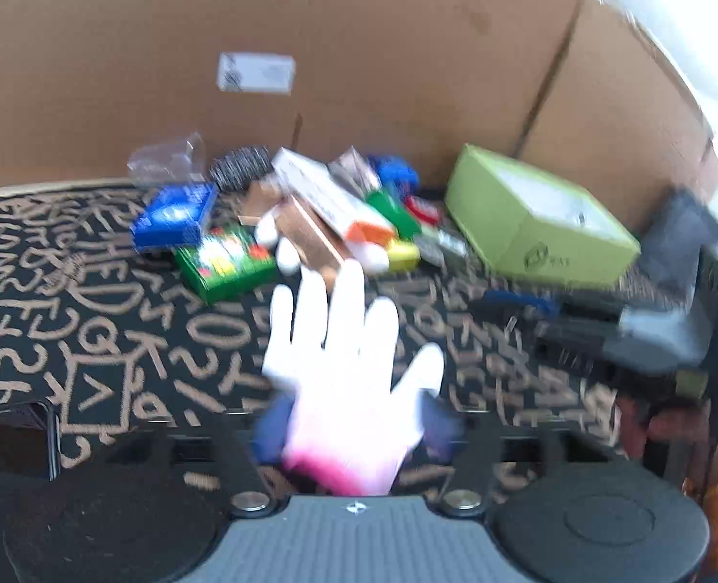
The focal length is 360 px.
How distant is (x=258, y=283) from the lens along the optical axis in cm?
26.5

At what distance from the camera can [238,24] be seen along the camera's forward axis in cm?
28.9

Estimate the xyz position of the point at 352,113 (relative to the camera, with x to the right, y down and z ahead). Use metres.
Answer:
(-0.007, -0.214, 0.394)

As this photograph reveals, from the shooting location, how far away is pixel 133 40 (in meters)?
0.260

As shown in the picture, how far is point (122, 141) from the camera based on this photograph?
1.092ft

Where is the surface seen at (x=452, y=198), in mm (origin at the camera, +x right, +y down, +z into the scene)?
(128, -128, 474)

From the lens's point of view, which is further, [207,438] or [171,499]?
[207,438]

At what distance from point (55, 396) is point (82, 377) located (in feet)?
0.075

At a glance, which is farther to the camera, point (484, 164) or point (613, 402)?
point (484, 164)

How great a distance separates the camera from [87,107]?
0.288 meters

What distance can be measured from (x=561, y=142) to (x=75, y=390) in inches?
25.57

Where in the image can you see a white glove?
[346,349]

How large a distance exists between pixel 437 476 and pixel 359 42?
0.418 m

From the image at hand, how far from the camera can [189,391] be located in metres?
0.186

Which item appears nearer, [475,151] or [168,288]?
[168,288]

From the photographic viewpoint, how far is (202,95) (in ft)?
1.090

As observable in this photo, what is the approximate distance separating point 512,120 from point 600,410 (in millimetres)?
394

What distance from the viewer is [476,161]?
416 mm
